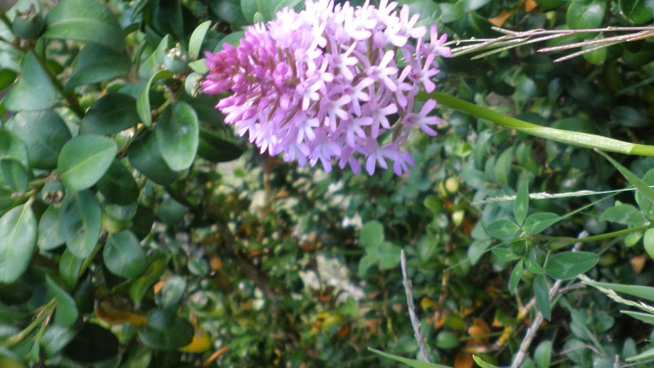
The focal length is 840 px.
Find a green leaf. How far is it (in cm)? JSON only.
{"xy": [85, 22], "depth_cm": 20.8}
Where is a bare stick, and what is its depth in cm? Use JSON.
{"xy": [425, 348], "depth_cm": 24.2}
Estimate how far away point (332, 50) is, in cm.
19.6
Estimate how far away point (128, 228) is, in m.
0.239
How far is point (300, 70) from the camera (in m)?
0.191
